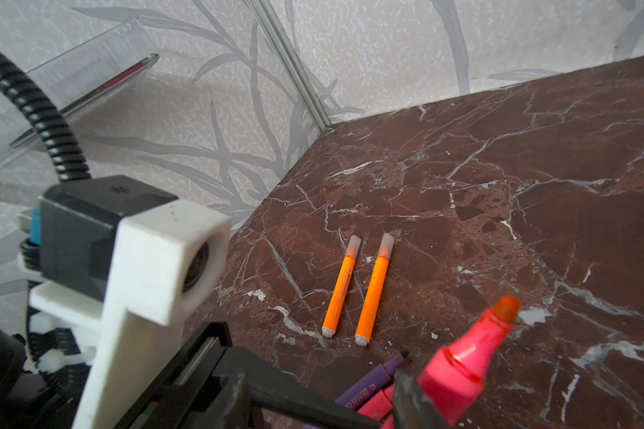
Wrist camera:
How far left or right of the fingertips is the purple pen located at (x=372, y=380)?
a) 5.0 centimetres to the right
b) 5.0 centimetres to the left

a)

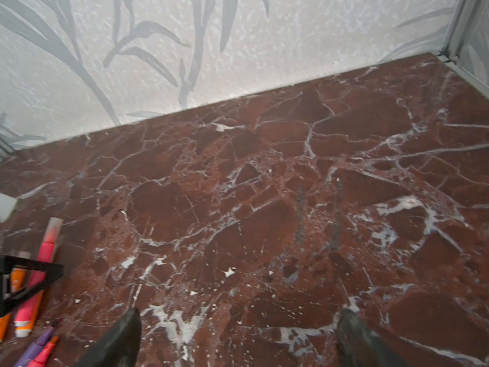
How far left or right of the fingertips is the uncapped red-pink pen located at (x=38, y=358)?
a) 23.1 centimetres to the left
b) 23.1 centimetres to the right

a)

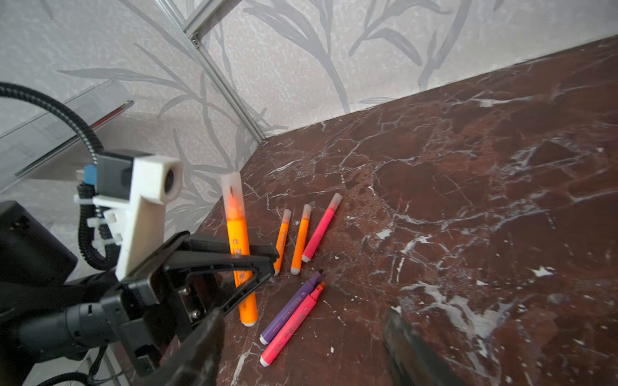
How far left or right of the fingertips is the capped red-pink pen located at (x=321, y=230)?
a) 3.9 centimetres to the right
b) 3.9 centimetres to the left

a)

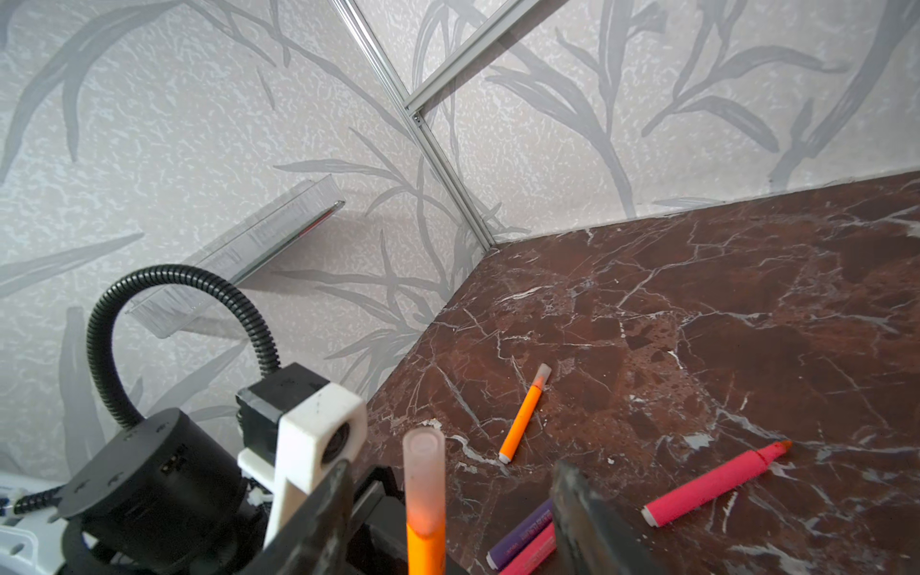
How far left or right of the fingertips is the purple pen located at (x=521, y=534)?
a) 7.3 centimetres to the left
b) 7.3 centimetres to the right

b)

